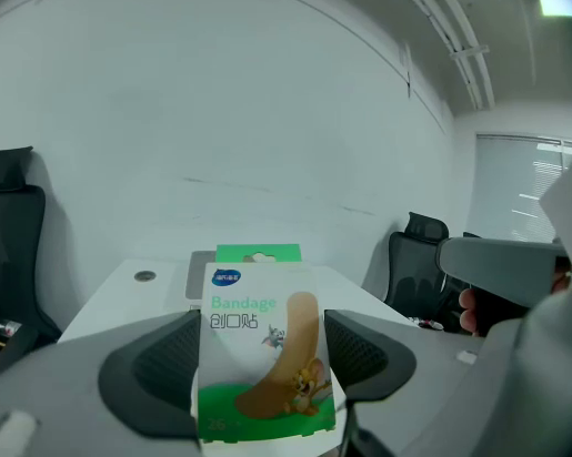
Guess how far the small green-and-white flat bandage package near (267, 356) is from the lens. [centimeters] ~7.3 cm
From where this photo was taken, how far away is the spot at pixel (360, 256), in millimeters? ~984 mm
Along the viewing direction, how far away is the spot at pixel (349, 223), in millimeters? ~875 mm
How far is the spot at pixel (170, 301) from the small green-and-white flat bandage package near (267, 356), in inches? ~15.9 in
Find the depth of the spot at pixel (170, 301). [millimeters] ~339 mm
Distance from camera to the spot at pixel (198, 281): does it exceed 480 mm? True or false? False
